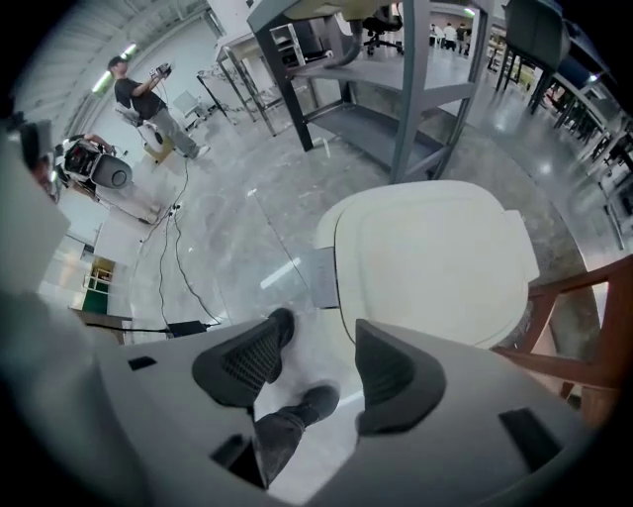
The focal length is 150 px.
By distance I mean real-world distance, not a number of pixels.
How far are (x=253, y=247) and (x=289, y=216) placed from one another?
0.225 metres

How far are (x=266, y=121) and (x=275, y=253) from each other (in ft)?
3.309

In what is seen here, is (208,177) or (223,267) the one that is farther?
(208,177)

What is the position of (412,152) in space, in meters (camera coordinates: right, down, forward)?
(0.343, -0.354, 0.437)

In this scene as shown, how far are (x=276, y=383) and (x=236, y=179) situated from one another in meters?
1.189

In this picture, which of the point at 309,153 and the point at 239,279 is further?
the point at 309,153

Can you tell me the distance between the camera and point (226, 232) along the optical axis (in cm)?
76.6

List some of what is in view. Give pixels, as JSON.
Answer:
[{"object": "lid", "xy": [424, 262]}, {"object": "dark shoe", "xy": [319, 401]}]

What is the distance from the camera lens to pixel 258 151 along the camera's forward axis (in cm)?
98.4

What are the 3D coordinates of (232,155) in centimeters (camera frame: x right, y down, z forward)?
(-75.0, -81.5, 108.3)

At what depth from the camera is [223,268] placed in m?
0.689

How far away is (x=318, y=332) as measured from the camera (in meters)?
0.499

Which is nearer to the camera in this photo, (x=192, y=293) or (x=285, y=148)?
(x=192, y=293)

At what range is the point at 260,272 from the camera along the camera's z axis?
2.065 feet

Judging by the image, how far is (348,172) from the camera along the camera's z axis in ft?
2.277

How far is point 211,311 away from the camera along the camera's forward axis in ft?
2.062

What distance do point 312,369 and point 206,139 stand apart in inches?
114.24

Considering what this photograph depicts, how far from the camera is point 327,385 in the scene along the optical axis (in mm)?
427
